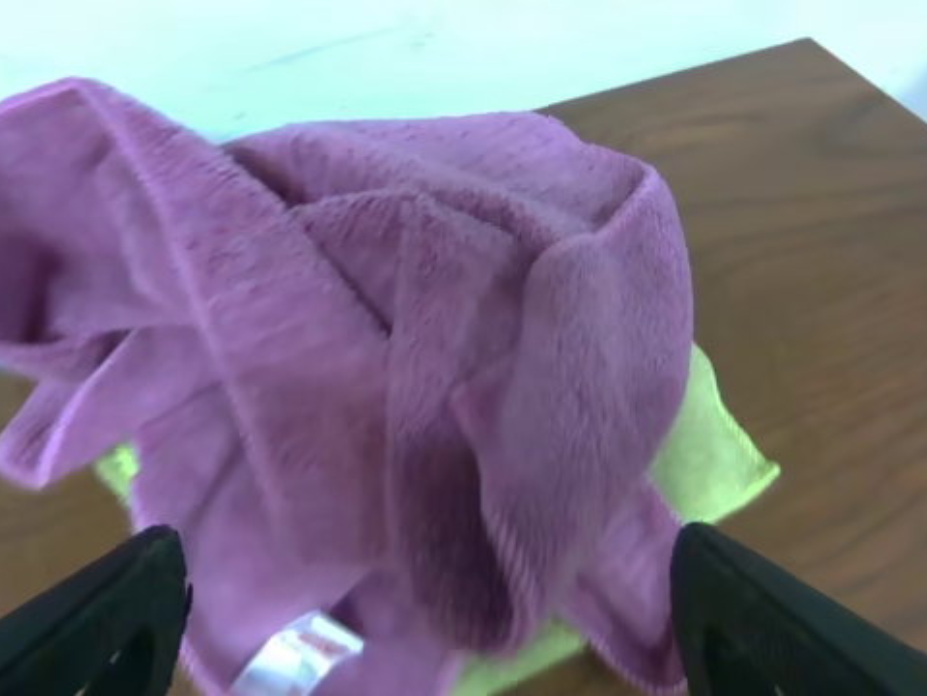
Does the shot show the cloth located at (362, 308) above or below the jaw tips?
above
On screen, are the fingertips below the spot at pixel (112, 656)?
no
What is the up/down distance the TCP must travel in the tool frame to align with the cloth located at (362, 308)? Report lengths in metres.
0.009 meters up
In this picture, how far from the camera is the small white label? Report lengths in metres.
roughly 0.185 meters
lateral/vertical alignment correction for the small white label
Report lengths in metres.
0.031 meters left, 0.086 meters down
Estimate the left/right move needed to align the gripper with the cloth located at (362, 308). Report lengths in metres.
0.016 meters left
